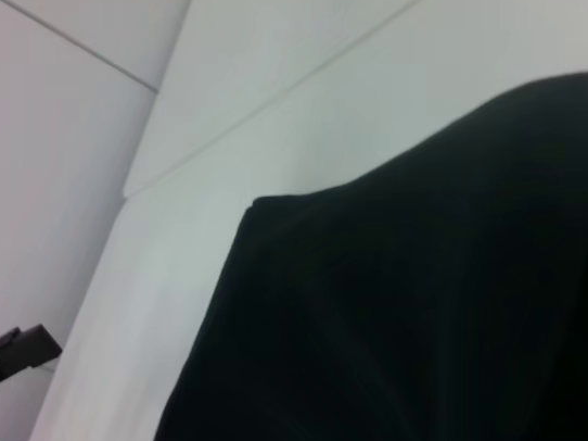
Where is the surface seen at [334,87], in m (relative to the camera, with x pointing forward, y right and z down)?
(0.471, 0.029, -0.095)

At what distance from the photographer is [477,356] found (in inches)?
9.42

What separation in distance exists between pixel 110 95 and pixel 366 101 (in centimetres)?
54.9

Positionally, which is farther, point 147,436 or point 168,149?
point 168,149

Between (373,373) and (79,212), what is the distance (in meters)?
0.638

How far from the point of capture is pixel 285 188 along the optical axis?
46.5 cm

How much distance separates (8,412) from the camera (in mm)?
758

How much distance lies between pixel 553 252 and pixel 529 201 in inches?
0.98

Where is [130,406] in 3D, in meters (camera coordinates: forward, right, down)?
(0.519, -0.128, 0.146)

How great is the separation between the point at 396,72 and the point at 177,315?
25.5 centimetres

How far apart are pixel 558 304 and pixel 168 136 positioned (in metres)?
0.607

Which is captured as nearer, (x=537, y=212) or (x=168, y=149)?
(x=537, y=212)

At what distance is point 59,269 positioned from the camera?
81.2cm

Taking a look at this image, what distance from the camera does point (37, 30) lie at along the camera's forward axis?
0.833 m

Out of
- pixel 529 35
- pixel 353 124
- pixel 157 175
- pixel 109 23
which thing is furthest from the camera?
pixel 109 23

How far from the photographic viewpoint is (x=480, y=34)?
0.356 metres

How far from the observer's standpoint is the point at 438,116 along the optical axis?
35.4cm

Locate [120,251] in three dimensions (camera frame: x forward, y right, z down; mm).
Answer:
(729, -191, 34)

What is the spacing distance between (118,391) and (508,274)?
15.77 inches

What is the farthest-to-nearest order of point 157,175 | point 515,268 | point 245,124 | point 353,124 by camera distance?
point 157,175 → point 245,124 → point 353,124 → point 515,268

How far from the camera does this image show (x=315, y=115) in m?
0.478

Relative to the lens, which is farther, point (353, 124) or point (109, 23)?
point (109, 23)

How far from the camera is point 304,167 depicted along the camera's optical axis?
45.5 centimetres
